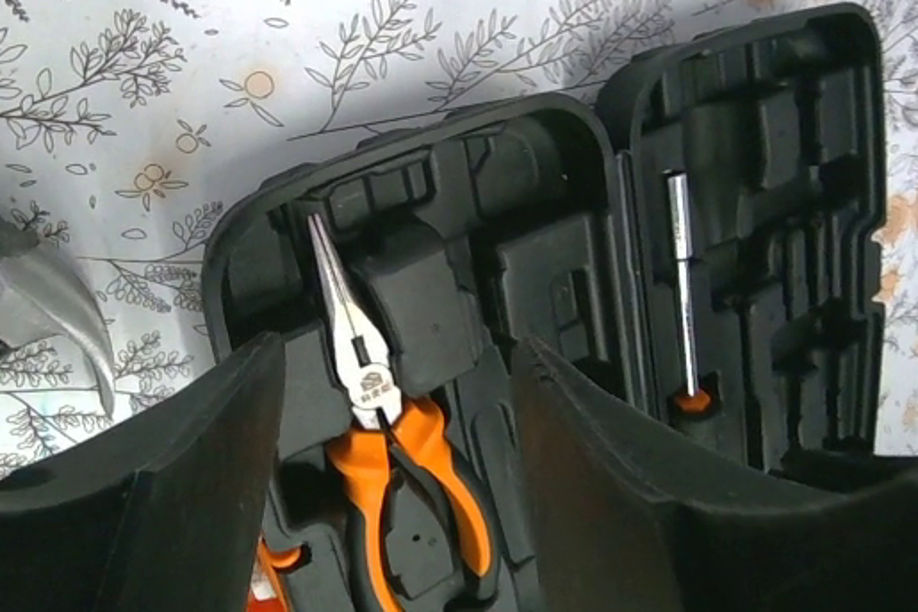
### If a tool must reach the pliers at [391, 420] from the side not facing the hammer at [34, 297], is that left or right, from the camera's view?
Right

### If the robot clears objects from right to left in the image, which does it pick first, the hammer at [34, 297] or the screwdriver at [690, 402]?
The screwdriver

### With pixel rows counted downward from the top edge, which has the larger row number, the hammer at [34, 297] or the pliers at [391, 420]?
The pliers

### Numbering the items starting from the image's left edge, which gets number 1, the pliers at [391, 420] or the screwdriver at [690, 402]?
The pliers

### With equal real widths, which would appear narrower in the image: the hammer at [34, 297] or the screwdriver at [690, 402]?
The screwdriver

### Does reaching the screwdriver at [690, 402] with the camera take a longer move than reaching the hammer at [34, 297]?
Yes

